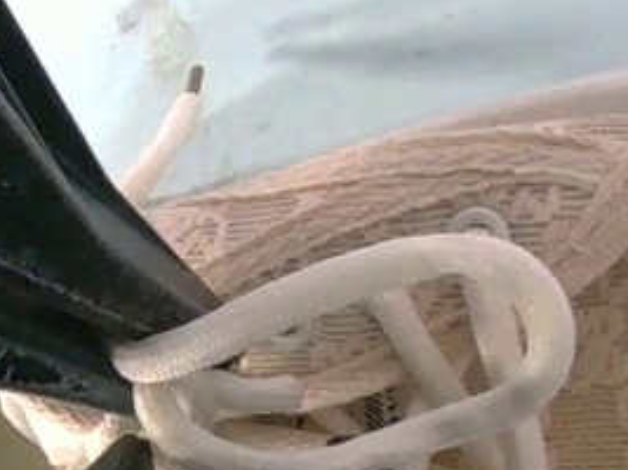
### Where along the depth axis is pixel (346, 200), counting from the camera, in centimetres?
14.7 cm.

### Which of pixel (81, 278) or pixel (236, 59) is the shorter distance from the camera?
Pixel (81, 278).

### What is the distance between pixel (448, 419) and pixel (236, 59), measured point to point, in centimetres?
12.4 cm.

### distance camera pixel (241, 226)
Answer in centimetres.
15.1 cm.

### More than 9 cm between the camera and pixel (116, 344)? Return a boolean.
True

### What's the camera depth reading for pixel (448, 419), in centimetres?
12.2 cm.

